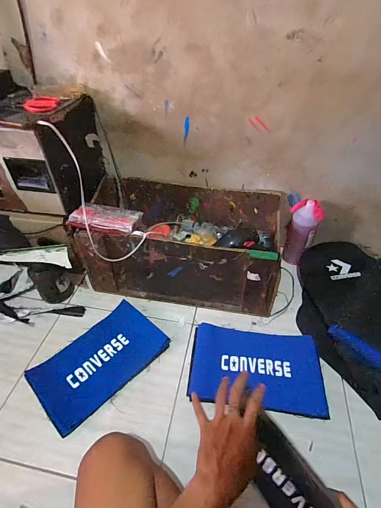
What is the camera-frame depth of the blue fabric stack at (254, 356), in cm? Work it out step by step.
Edges: (190, 361), (323, 380)
Actual size across the line of sight: about 34.5 cm
Apparent size = sqrt((323 - 190)^2 + (380 - 361)^2) = 134 px
Focal length: about 290 px
Distance = focal length * actual size / apparent size = 290 * 34.5 / 134 = 74.7 cm
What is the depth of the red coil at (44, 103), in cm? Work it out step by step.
Edges: (23, 105), (59, 104)
Actual size across the line of sight: about 10.1 cm
Apparent size = sqrt((59 - 23)^2 + (105 - 104)^2) = 36 px
Distance = focal length * actual size / apparent size = 290 * 10.1 / 36 = 81.4 cm
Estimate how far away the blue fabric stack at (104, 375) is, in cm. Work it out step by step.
Edges: (42, 407), (147, 318)
Actual size across the line of sight: about 35.3 cm
Apparent size = sqrt((147 - 42)^2 + (407 - 318)^2) = 138 px
Distance = focal length * actual size / apparent size = 290 * 35.3 / 138 = 74.2 cm
